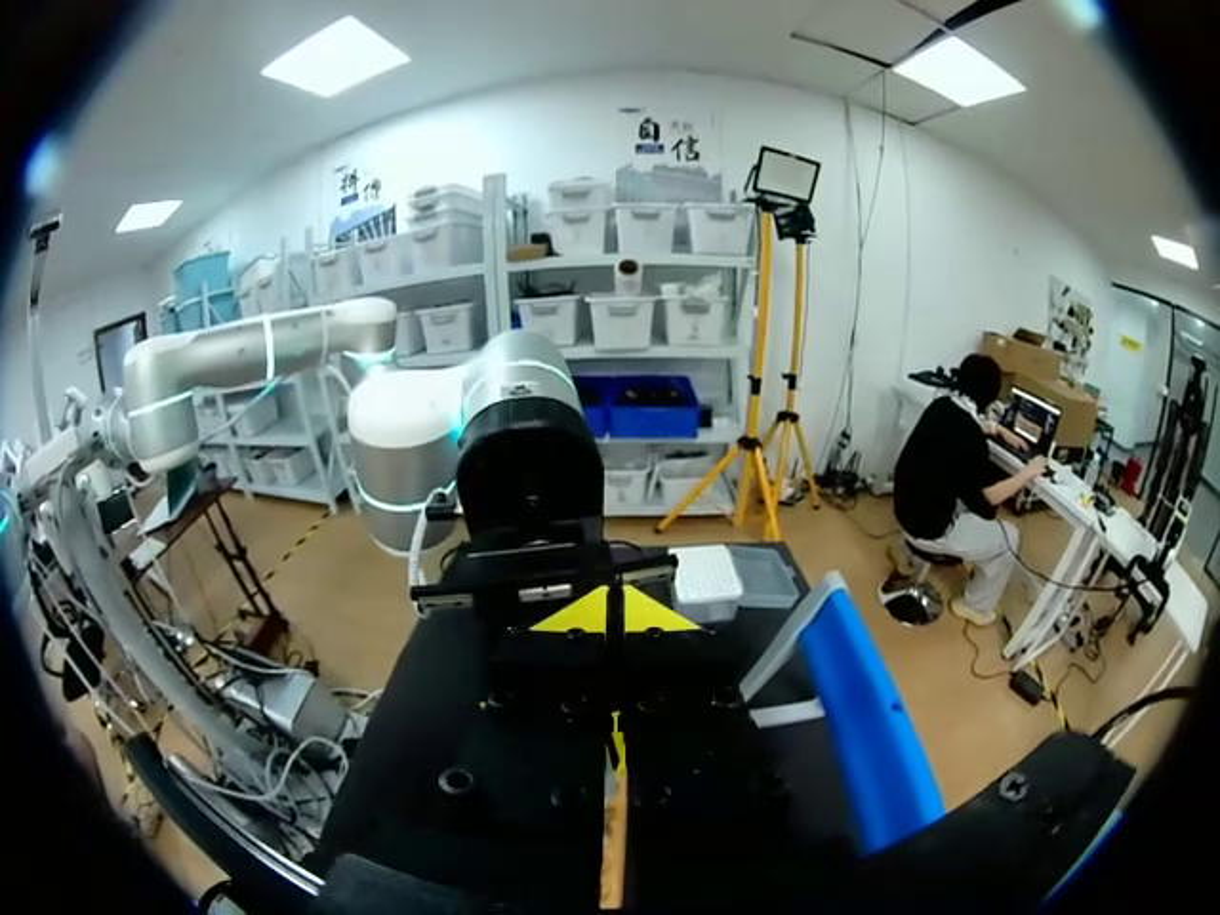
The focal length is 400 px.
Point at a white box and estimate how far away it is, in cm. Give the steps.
Position in the image: (620, 315)
Edge pixels: (593, 323), (650, 323)
Size in pixels = 650 - 593 = 57 px
Actual size ≈ 24.2 cm
Depth = focal length · actual size / size in pixels = 400 · 24.2 / 57 = 169.8 cm
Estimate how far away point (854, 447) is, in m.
2.43
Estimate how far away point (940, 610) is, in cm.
130.4
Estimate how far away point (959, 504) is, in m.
1.14
